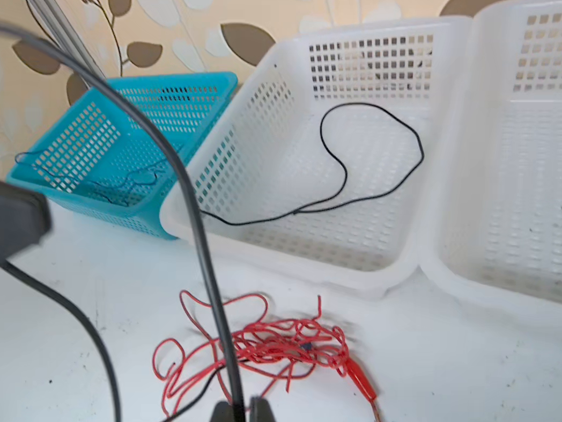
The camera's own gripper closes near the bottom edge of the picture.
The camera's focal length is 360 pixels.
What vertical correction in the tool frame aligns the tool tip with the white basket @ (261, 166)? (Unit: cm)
It's 8.4 cm down.

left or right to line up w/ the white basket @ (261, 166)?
right

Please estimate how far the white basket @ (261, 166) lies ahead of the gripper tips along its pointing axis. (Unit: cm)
Around 41.7 cm forward.

